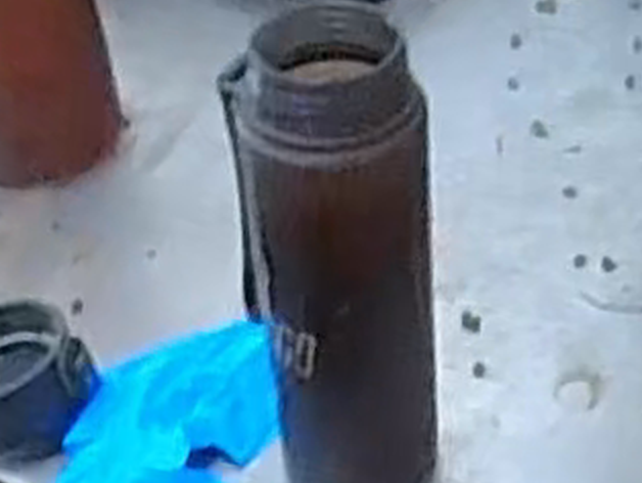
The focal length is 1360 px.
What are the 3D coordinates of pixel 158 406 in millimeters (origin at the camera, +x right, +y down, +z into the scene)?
(-68, 69, 572)

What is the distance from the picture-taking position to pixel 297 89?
1.427 ft

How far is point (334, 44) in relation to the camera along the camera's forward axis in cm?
43.3

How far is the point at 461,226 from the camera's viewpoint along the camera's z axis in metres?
0.66

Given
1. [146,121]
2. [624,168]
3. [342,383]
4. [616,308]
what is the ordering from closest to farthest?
[342,383] → [616,308] → [624,168] → [146,121]

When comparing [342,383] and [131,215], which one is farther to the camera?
[131,215]

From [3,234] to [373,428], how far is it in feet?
0.86

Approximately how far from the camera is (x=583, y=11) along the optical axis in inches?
31.40

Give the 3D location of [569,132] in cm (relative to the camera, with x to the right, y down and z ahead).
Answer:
(13.1, -5.8, 71.0)

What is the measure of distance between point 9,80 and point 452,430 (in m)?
0.30

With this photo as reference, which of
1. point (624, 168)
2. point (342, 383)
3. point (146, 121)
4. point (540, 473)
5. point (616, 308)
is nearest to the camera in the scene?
point (342, 383)

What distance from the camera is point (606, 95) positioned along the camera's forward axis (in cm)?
73.0

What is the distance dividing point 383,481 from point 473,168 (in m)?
0.22

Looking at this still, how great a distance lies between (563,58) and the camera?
76.1 centimetres

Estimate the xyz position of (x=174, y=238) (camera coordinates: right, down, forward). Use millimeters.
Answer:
(-72, -1, 675)

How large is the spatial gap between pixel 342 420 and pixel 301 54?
5.74 inches

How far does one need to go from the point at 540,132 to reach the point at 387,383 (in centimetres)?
25.8

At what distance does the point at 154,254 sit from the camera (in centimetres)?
66.7

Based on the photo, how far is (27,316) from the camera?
587 mm

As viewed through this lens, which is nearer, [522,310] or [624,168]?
[522,310]

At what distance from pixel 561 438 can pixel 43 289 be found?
0.832 ft

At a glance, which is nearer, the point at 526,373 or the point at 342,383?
the point at 342,383

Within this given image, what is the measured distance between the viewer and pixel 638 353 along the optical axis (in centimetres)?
58.9
